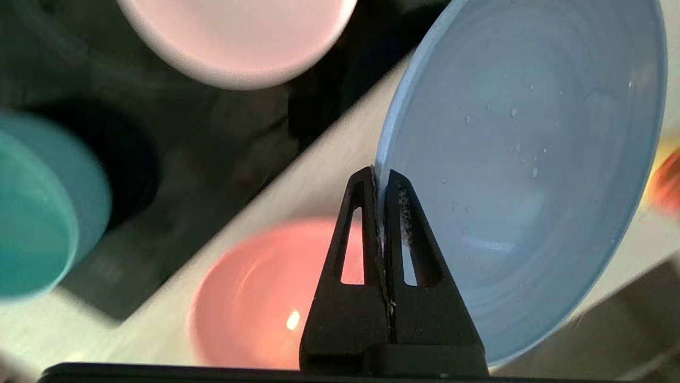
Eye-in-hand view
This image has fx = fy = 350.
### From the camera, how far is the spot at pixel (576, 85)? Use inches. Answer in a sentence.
Seen from the camera, the spot at pixel (576, 85) lies at a depth of 6.9in.

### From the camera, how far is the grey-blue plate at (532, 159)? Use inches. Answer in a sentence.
Seen from the camera, the grey-blue plate at (532, 159) lies at a depth of 7.3in.

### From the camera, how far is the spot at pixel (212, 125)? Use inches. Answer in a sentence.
Seen from the camera, the spot at pixel (212, 125) lies at a depth of 9.5in.

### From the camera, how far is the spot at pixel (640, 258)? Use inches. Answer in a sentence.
Seen from the camera, the spot at pixel (640, 258) lies at a depth of 12.8in.

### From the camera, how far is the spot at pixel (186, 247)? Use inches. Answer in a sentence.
Seen from the camera, the spot at pixel (186, 247) lies at a depth of 10.6in.

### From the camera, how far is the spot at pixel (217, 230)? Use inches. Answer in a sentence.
Seen from the camera, the spot at pixel (217, 230) lies at a depth of 10.6in.

